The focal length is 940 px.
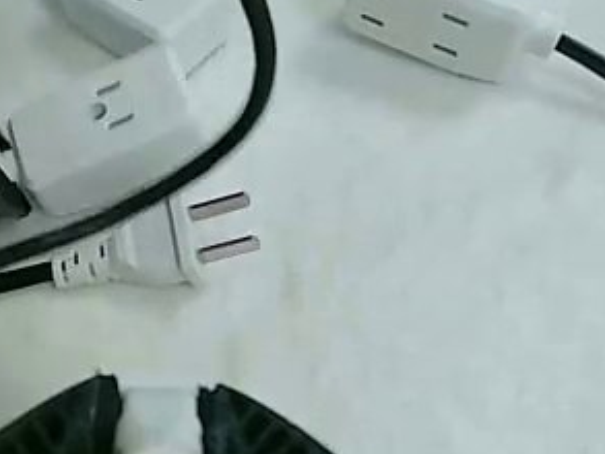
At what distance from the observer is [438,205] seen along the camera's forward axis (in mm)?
237

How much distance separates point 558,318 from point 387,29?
8.9 cm

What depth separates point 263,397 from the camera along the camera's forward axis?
212 millimetres

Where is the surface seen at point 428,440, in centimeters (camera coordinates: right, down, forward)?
(2.7, 4.6, 20.7)

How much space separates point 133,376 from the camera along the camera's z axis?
216 millimetres

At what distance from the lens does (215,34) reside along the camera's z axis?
0.261 m

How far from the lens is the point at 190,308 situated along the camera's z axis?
22.4 cm

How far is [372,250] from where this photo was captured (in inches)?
9.12

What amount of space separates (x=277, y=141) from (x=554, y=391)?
0.091 m

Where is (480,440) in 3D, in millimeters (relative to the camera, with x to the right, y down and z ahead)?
(38, 46, 207)

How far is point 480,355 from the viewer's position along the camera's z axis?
21.7 centimetres

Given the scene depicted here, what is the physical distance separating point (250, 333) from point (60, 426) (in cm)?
10.4

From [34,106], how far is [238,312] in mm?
75

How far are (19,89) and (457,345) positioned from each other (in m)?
0.139

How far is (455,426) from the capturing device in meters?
0.209

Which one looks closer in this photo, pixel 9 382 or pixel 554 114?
pixel 9 382

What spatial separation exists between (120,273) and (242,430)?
112mm

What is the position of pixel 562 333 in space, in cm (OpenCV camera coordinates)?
(5.7, 2.4, 21.9)

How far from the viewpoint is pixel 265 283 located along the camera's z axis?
22.8cm
